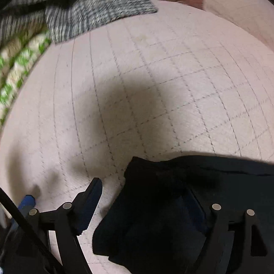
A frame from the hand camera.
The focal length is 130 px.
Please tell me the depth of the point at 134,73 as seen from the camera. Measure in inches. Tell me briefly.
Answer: The range from the camera to the point at 134,73 is 5.0 inches.
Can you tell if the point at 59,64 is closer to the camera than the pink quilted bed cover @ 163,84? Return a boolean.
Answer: false
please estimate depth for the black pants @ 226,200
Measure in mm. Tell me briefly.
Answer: The camera sees the black pants @ 226,200 at a depth of 83 millimeters.
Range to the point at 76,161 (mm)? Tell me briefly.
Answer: The point at 76,161 lies at roughly 116 millimeters from the camera.
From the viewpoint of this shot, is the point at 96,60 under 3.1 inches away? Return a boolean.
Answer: false
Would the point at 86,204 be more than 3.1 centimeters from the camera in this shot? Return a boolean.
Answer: true
